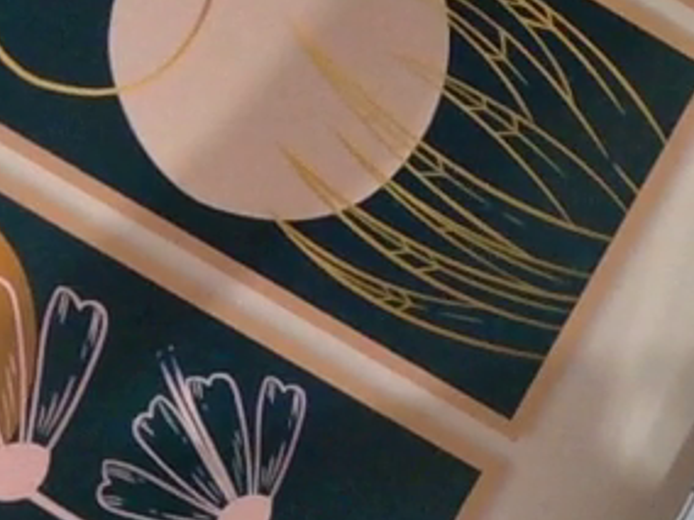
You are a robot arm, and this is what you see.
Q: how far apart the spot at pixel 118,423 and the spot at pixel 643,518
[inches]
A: 15.4
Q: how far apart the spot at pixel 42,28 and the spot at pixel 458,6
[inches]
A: 12.2
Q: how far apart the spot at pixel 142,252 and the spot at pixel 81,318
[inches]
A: 2.6
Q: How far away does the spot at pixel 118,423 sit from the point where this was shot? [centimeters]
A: 68.8
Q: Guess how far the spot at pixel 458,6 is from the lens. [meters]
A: 0.740
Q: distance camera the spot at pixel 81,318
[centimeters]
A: 69.3
